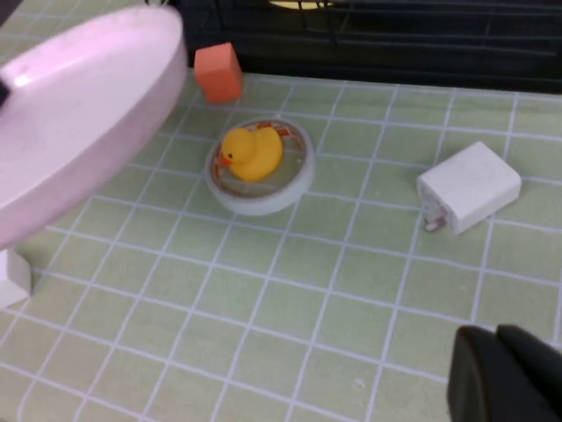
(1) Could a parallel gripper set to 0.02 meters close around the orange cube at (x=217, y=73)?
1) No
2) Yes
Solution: 1
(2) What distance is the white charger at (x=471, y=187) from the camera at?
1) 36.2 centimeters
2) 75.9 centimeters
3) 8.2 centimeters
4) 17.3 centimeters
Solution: 1
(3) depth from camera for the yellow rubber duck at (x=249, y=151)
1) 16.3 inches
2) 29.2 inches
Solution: 1
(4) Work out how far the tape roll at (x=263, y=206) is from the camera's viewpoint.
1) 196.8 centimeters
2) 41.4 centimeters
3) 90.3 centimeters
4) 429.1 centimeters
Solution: 2
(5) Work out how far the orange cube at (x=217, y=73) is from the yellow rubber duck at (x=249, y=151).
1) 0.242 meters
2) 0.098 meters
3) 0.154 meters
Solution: 2
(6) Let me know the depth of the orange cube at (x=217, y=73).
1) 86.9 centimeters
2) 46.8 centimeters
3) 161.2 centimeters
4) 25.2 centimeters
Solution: 2
